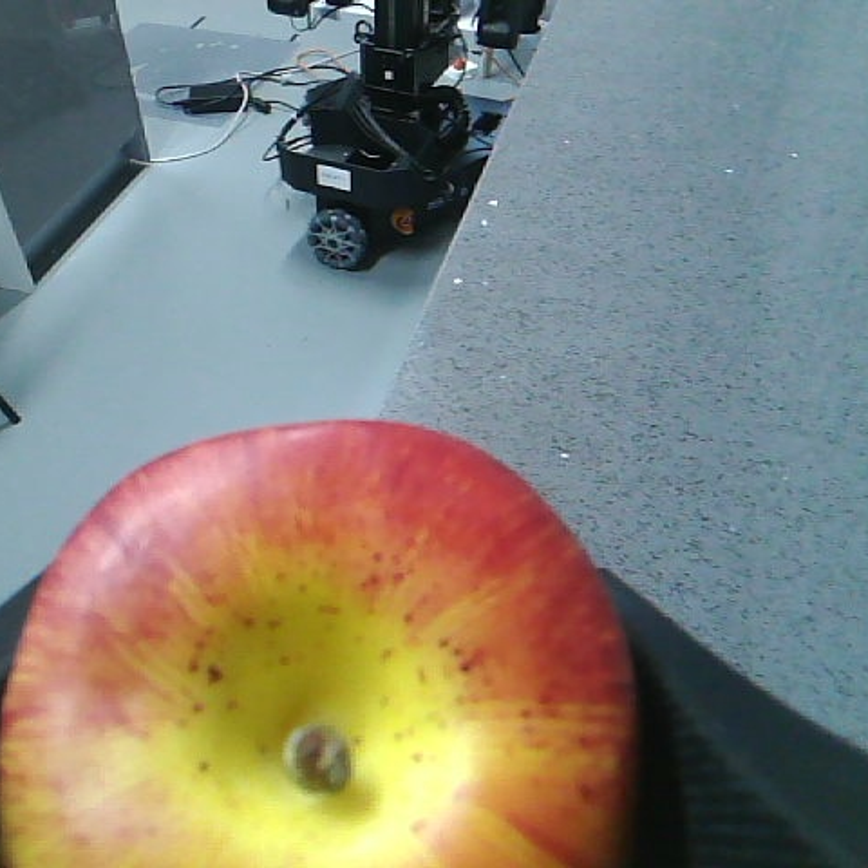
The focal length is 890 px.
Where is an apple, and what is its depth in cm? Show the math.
Location: (322, 642)
Edge pixels: (20, 644), (626, 644)
Apparent size = 626 - 20 = 606 px
Actual size: about 5.9 cm
Distance = focal length * actual size / apparent size = 890 * 5.9 / 606 = 8.7 cm
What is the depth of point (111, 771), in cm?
7.8
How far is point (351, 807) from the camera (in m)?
0.079
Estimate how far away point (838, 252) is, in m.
0.724
